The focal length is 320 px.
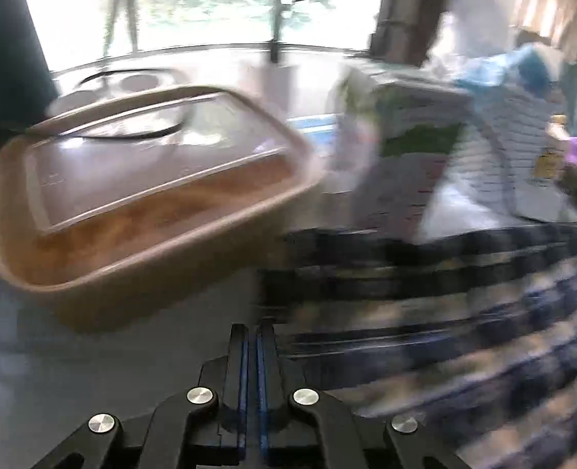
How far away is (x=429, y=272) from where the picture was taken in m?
0.162

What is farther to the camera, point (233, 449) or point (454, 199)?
point (454, 199)

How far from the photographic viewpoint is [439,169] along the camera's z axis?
0.573 feet

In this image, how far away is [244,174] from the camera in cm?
14.1

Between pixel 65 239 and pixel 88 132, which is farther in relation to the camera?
pixel 88 132

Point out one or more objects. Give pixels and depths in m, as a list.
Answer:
- green-white carton [408,136]: 0.151 m
- tan lidded box [152,203]: 0.117 m
- pale table [91,377]: 0.111 m
- pants [485,326]: 0.145 m

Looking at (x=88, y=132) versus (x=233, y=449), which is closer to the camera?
(x=233, y=449)

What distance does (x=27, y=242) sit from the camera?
0.089 metres

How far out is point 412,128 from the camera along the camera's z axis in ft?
0.486

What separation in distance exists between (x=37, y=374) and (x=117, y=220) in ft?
0.293

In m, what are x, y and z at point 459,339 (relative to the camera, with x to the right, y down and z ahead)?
(0.090, 0.052, 0.140)

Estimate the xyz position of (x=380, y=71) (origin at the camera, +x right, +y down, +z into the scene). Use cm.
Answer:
(4.8, -8.1, 13.9)

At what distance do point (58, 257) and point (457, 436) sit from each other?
18.3 centimetres

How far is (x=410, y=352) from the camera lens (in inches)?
5.30

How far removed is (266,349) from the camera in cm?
9.6

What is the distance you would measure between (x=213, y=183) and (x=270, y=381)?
8.6 cm

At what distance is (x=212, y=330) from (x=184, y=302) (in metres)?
0.021

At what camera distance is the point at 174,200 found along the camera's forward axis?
0.397 feet
